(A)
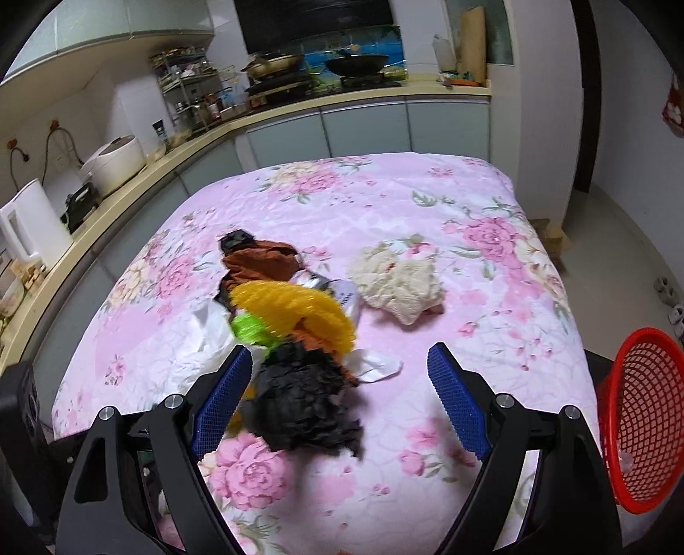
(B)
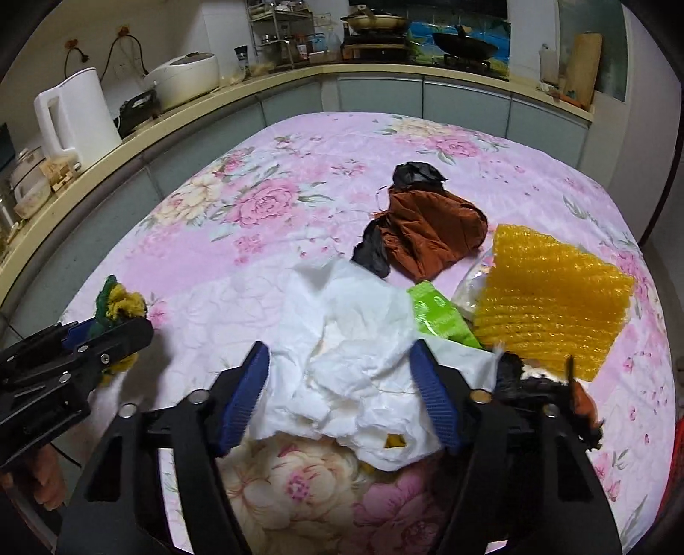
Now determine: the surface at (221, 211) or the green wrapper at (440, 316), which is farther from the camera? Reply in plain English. The surface at (221, 211).
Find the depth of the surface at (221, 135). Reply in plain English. The depth is 559 mm.
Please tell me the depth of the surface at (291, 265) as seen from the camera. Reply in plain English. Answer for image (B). It's about 193 mm away.
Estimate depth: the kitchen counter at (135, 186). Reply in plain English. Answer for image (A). About 537 mm from the camera.
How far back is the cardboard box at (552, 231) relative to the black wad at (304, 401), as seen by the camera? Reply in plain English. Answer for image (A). 720 mm behind.
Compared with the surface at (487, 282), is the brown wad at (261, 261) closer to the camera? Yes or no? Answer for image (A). no
